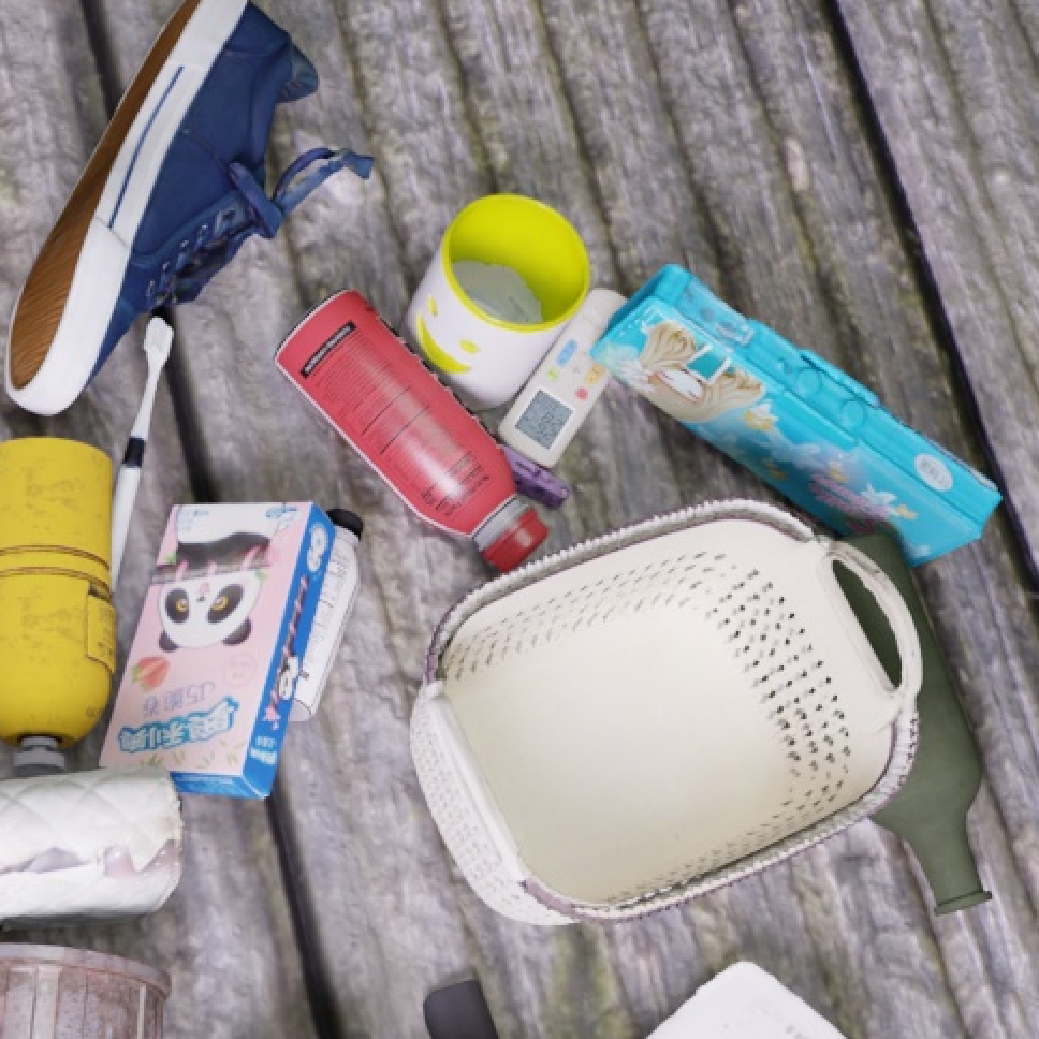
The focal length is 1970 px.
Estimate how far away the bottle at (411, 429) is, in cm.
107.9
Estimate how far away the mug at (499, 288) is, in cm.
109.1
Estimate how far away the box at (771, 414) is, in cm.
110.3
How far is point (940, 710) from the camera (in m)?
1.039
